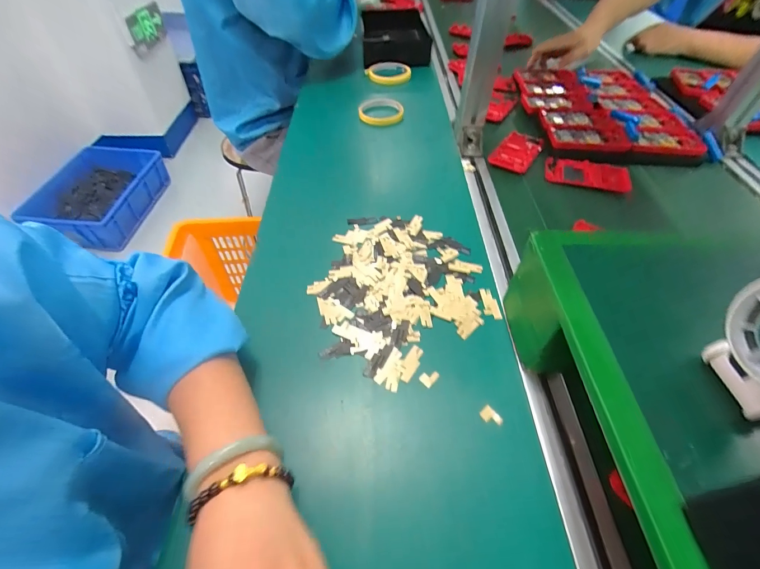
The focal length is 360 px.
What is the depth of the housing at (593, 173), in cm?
56.0
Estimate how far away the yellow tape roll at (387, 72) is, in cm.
82.2
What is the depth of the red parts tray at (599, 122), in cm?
67.5
